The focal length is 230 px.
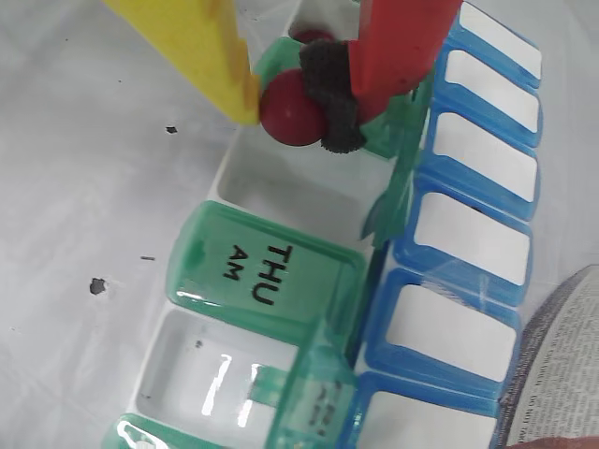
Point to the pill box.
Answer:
[280,187]

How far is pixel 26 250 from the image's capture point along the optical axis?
112mm

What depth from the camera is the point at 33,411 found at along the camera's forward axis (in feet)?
0.331
